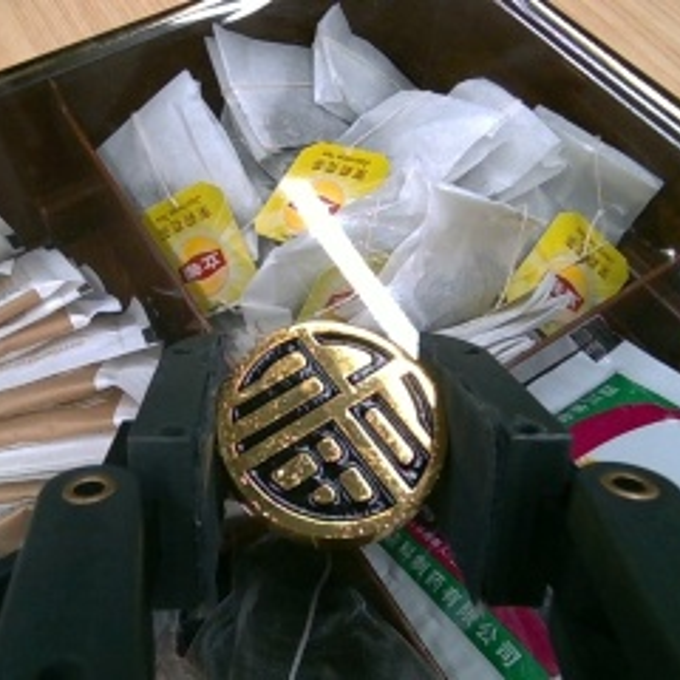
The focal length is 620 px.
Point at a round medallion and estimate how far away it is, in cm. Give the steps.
Position in the image: (330, 432)
Opposite edges: (331, 321), (331, 539)
Span in pixels = 539 - 321 = 218 px
Real span ≈ 3.3 cm
Depth = focal length × real span / span in pixels = 620 × 3.3 / 218 = 9.4 cm
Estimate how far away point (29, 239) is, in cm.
18.6
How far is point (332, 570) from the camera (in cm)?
10.9
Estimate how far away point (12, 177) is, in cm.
17.2
